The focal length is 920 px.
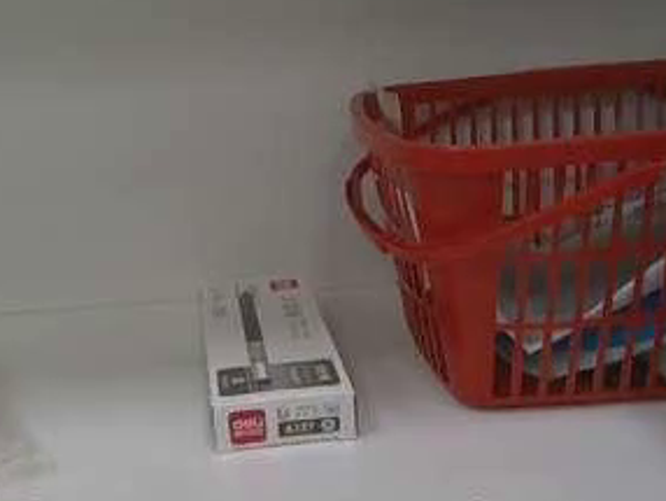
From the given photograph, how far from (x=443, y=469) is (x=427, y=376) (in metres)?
0.08

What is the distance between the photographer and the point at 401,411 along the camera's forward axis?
0.39 m

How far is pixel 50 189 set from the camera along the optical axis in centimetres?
50.9

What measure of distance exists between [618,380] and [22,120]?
0.33 metres

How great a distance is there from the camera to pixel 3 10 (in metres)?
0.48

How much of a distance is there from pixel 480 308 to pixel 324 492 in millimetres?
95

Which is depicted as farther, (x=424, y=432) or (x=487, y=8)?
(x=487, y=8)

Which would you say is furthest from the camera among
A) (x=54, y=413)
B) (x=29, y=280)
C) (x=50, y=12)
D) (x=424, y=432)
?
(x=29, y=280)

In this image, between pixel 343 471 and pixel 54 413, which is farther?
pixel 54 413

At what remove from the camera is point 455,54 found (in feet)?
1.67

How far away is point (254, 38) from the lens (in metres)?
0.49

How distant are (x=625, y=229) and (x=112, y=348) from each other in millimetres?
260

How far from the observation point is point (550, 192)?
0.35 m

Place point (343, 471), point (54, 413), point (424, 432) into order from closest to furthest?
1. point (343, 471)
2. point (424, 432)
3. point (54, 413)

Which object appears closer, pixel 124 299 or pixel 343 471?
pixel 343 471

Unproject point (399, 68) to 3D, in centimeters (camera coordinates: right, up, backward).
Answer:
(3.4, 9.7, -50.7)

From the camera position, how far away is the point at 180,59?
19.45 inches

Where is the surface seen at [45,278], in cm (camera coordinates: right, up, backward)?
(-16.9, -1.6, -52.4)

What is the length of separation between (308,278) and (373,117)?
0.14 metres

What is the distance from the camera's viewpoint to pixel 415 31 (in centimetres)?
50.2

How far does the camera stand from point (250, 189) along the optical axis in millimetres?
520

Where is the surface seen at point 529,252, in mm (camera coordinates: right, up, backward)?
(73, -2, -357)

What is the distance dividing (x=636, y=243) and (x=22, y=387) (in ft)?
0.93
